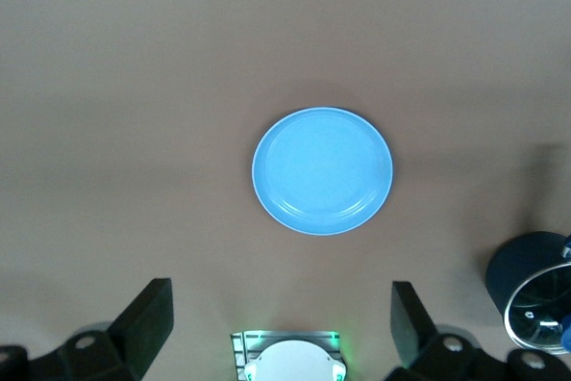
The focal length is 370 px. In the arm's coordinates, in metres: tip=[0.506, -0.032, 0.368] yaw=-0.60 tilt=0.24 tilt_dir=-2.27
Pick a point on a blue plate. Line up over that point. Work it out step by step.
Blue plate: at (323, 163)
Spot straight below the gripper: (305, 105)
Gap right in the image: about 0.024 m
Gap up in the image: about -0.083 m
Image right, in the arm's axes = (cos(yaw), sin(yaw)) = (cos(-0.60), sin(-0.60)) = (0.825, -0.565)
Image up, in the arm's axes = (-sin(yaw), cos(yaw)) = (0.565, 0.825)
Move = gap right * image right + gap up * image up = 0.024 * (0.825, -0.565) + (-0.083) * (0.565, 0.825) = (-0.027, -0.082) m
New position = tip + move = (0.506, -0.032) + (-0.027, -0.082) = (0.479, -0.114) m
Length of the move = sqrt((-0.027)^2 + (-0.082)^2) = 0.086 m
Lined up to begin with (within 0.02 m)? 0.086 >= 0.02, so no
